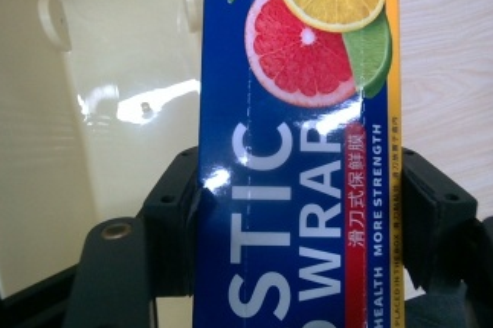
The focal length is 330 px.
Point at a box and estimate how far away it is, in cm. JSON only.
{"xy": [299, 264], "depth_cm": 8.0}
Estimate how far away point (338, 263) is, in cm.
8.1
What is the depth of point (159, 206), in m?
0.070
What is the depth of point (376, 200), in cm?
8.3
